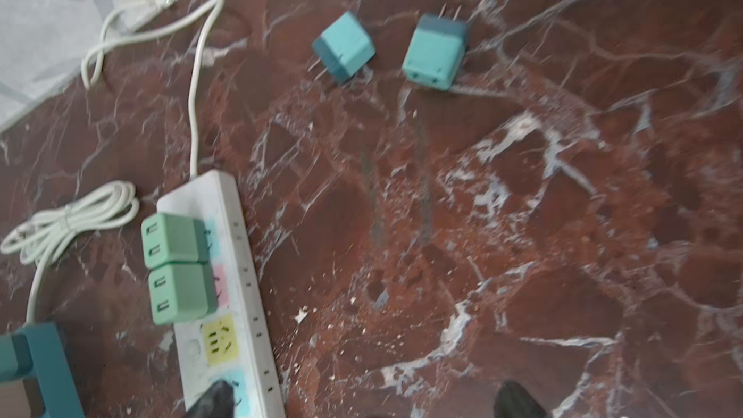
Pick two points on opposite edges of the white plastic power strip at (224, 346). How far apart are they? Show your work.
Real size ≈ 8.4 cm
Opposite edges: (178, 356), (269, 337)
Apparent size = √((269 − 178)² + (356 − 337)²) = 93 px
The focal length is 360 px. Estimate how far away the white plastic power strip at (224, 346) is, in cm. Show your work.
Distance from the camera = focal length × real size / apparent size = 360 × 8.4 / 93 = 32.5 cm
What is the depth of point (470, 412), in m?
0.26
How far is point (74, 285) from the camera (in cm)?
43.1
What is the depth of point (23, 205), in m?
0.49
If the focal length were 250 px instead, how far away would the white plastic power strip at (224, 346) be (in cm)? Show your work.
Distance from the camera = focal length × real size / apparent size = 250 × 8.4 / 93 = 22.6 cm
